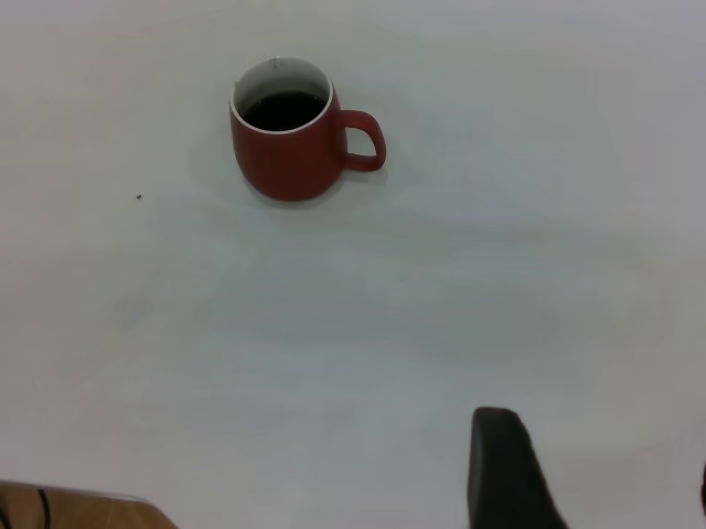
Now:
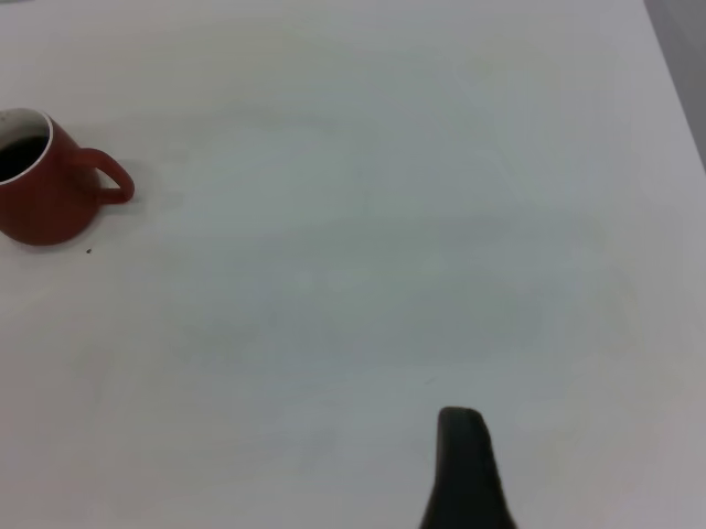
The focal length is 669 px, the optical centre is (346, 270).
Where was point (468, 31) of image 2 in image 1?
[545, 42]
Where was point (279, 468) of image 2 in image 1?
[295, 444]
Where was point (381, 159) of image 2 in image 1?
[439, 156]
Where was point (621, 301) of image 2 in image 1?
[662, 335]
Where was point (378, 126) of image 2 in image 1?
[441, 123]
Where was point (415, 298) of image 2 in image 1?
[453, 299]
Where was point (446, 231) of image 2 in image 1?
[494, 238]
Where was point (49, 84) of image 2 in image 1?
[122, 34]
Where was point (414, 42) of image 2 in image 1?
[489, 45]
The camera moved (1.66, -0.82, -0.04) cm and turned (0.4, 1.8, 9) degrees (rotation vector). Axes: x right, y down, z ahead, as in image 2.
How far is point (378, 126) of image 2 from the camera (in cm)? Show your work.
Match in image 1: (441, 123)
Lens distortion: small
With the camera's turn undone = (441, 123) rotated by (-0.4, -1.8, -9) degrees = (396, 117)
Disparity in x = 396 - 378 = 18 px
Pixels from centre = 396 - 346 = 50 px
Depth = (focal length · move right - pixels from centre · move ahead) / disparity = (669 · 1.66 - 50 · (-0.04)) / 18 = (1110.54 - (-2)) / 18 = 1112.54 / 18 = 61.8 cm
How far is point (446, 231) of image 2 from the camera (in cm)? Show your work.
Match in image 1: (494, 238)
Lens distortion: small
With the camera's turn undone = (494, 238) rotated by (-0.4, -1.8, -9) degrees = (466, 222)
Disparity in x = 466 - 446 = 20 px
Pixels from centre = 466 - 346 = 120 px
Depth = (focal length · move right - pixels from centre · move ahead) / disparity = (669 · 1.66 - 120 · (-0.04)) / 20 = (1110.54 - (-4.8)) / 20 = 1115.34 / 20 = 55.8 cm
